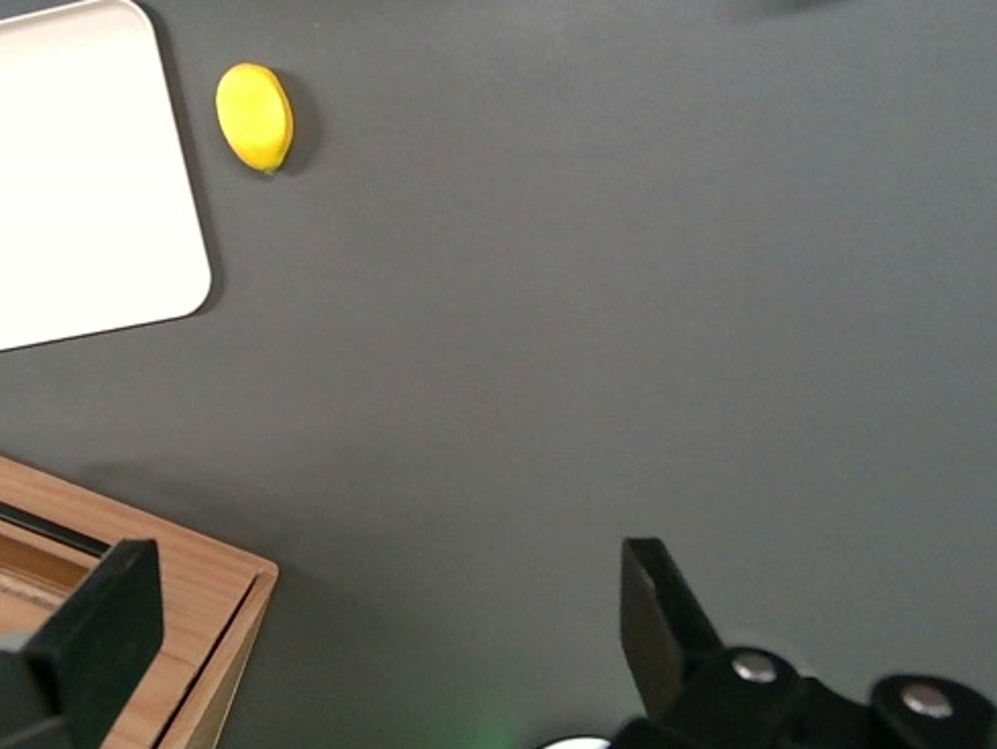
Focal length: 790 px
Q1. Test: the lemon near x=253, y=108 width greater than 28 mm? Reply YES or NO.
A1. YES

